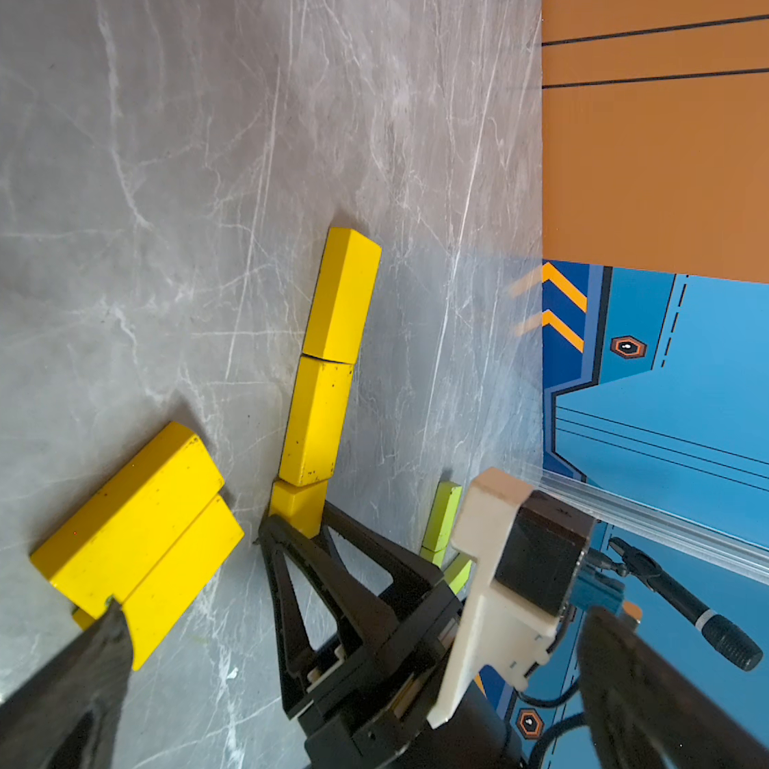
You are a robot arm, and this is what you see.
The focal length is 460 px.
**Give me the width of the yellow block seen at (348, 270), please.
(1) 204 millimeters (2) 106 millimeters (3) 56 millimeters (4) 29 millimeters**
4

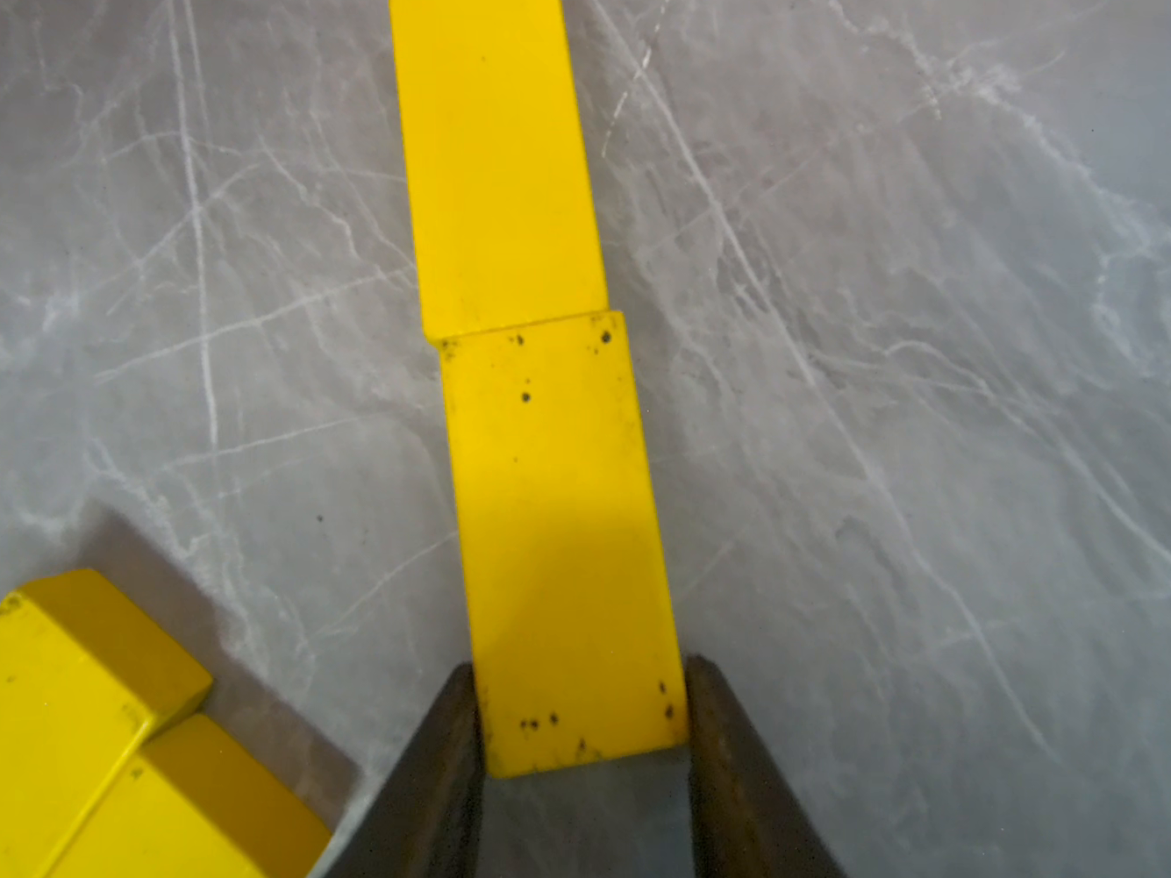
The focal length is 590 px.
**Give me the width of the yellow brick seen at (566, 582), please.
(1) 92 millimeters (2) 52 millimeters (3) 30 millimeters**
3

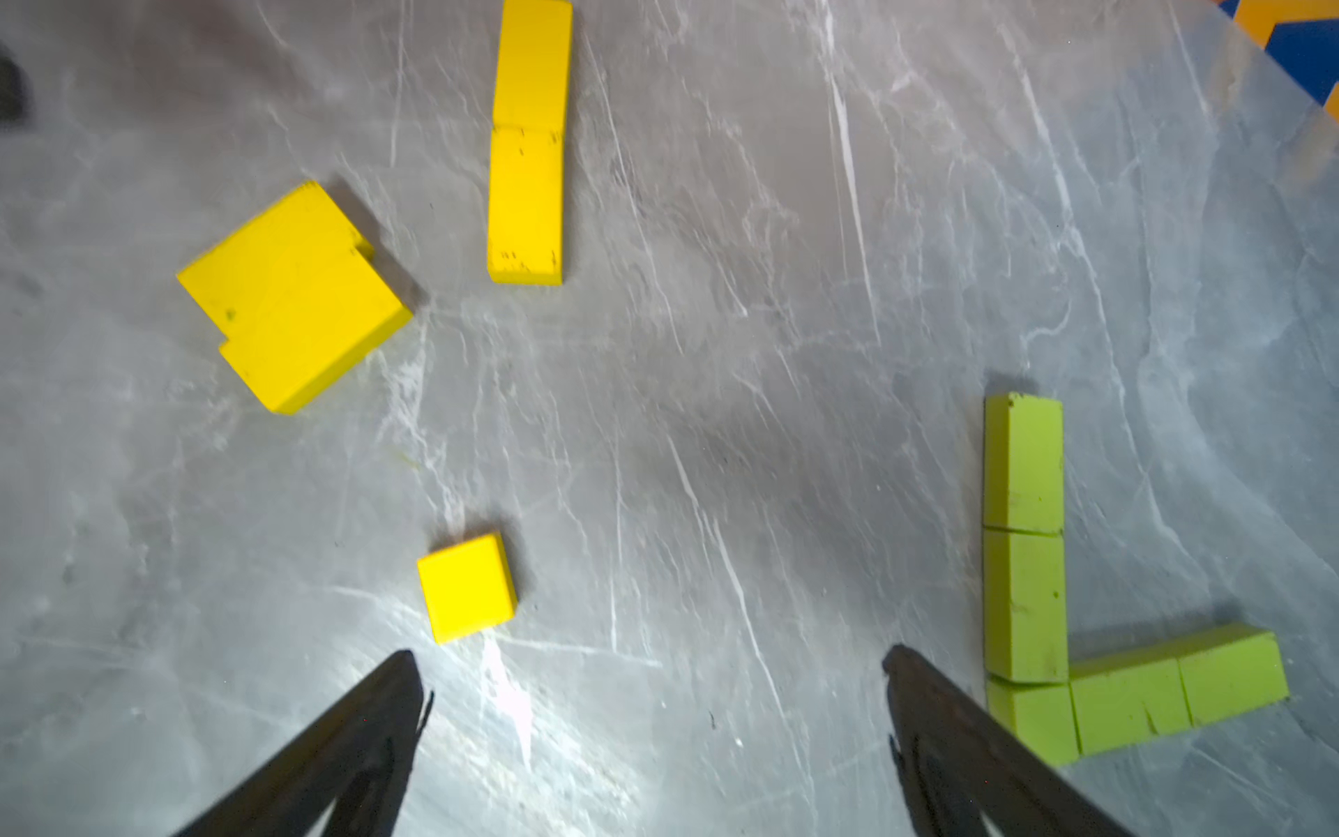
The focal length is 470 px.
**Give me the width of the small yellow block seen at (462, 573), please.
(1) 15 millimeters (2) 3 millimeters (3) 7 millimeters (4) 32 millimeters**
4

